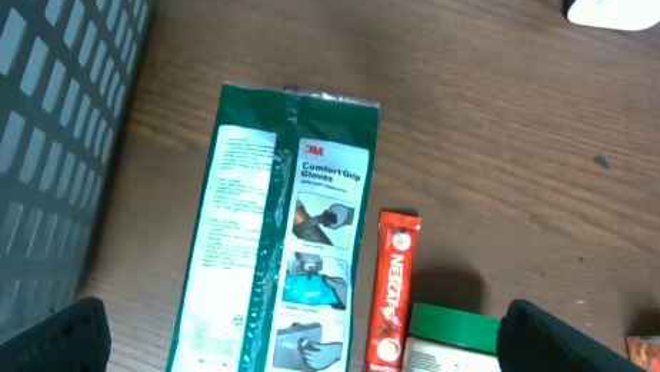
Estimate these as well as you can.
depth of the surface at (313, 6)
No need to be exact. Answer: 17 inches
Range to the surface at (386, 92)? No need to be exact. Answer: 16 inches
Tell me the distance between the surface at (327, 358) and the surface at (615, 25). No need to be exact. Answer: 16 inches
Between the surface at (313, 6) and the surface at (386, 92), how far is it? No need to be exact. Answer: 4 inches
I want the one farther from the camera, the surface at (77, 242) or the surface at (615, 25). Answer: the surface at (615, 25)
